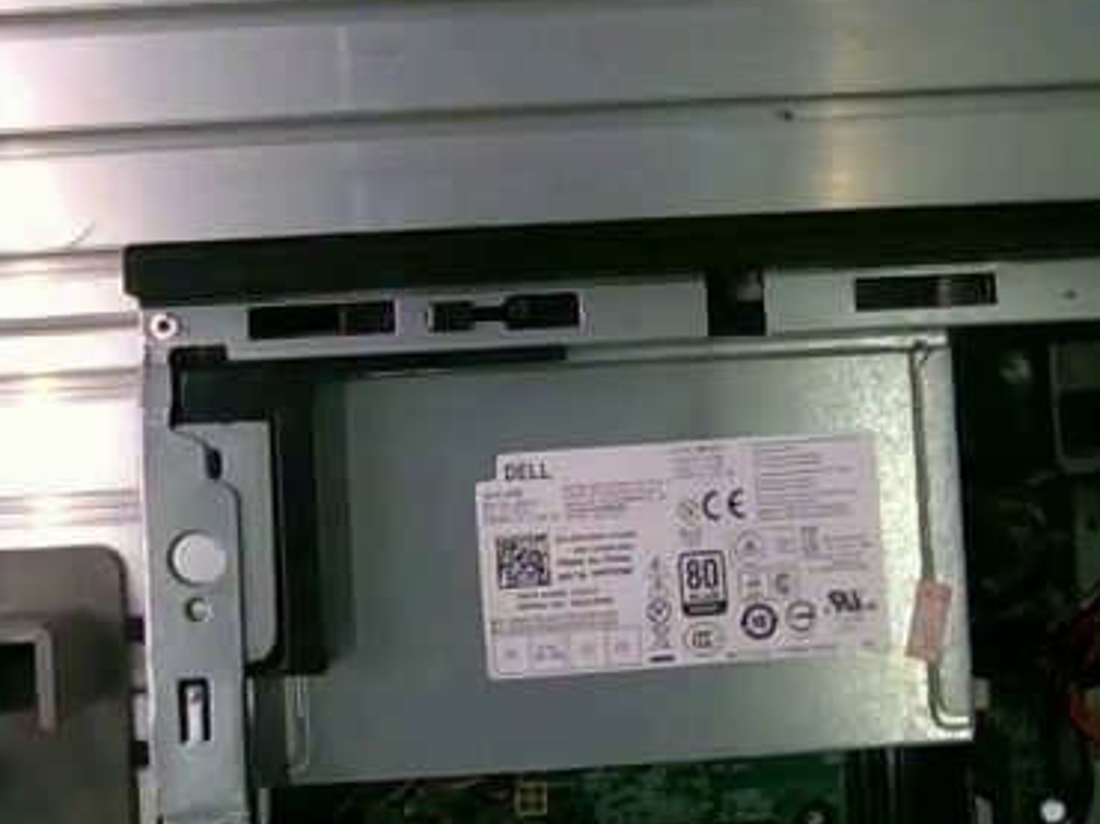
Do you know how wide the grey power-supply box is? (in cm) Return JSON. Answer: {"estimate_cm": 7.8}
What would the grey power-supply box measure tip to tip? (in cm) Return JSON. Answer: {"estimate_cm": 11.7}
